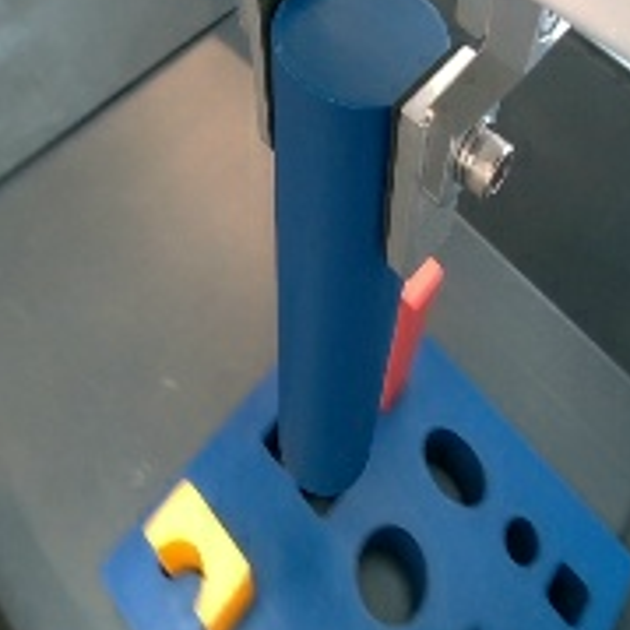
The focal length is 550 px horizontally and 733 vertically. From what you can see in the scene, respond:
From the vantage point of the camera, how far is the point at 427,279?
0.284 meters

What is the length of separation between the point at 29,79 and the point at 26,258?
0.127m

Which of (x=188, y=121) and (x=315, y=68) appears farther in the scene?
(x=188, y=121)

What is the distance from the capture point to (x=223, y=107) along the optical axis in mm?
531

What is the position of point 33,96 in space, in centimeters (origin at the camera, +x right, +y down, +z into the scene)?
(-25.2, -14.7, 48.6)

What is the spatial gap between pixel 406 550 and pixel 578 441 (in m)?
0.161

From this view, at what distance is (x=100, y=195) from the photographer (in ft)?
1.583

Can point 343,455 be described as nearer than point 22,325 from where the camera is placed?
Yes

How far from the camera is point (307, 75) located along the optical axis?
0.373ft

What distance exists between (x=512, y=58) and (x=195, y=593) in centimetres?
28.4

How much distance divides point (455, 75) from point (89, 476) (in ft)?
1.171

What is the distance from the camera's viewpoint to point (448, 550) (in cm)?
33.3

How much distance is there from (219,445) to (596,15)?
0.311m

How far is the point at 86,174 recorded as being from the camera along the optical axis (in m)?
0.490

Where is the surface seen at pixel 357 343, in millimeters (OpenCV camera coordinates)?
(13, 6, 167)

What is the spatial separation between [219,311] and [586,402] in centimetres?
29.6

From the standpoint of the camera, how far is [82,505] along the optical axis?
38.1 cm

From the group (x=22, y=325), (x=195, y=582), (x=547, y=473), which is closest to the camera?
(x=195, y=582)

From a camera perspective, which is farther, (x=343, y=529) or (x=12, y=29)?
(x=12, y=29)

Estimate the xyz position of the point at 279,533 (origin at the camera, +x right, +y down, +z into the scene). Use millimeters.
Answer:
(-21, 97, 331)

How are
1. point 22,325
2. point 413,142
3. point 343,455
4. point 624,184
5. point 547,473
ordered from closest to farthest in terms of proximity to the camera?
point 413,142
point 343,455
point 547,473
point 624,184
point 22,325

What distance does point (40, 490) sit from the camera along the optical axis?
38.3 cm

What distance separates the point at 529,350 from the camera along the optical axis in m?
0.446
